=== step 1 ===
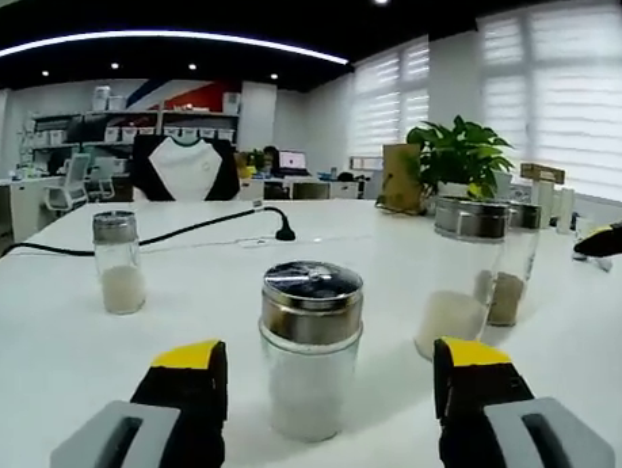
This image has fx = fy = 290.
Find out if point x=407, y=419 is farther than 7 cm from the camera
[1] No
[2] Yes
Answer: 2
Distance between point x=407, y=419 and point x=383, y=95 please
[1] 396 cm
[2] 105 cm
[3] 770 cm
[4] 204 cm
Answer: 1
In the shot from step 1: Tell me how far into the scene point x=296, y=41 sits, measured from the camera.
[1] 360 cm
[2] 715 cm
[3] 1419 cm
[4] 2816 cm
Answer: 1
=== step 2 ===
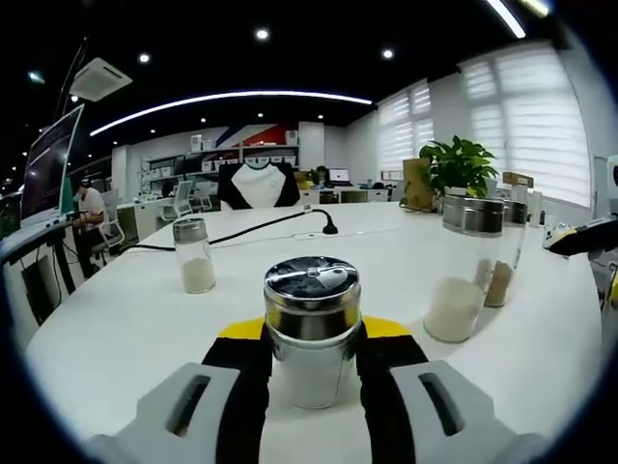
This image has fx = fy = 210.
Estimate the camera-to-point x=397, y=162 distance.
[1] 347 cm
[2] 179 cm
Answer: 1
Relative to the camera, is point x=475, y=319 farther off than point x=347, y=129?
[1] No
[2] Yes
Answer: 1
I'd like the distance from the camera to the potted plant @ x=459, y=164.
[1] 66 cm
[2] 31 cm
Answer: 1
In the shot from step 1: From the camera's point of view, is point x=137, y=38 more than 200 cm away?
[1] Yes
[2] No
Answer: 1
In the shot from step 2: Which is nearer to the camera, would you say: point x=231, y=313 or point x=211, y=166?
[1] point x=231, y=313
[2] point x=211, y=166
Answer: 1
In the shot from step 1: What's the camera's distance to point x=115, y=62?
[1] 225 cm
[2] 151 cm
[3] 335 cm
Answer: 3
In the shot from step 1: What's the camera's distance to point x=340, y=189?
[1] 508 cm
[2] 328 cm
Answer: 2
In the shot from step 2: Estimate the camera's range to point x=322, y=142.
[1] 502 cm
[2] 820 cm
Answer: 1
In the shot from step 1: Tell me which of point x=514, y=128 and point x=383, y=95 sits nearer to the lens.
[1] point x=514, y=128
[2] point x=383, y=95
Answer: 1
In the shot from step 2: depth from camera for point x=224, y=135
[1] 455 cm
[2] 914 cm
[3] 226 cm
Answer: 1
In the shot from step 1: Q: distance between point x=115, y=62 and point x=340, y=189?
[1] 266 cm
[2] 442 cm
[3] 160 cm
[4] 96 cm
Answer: 2
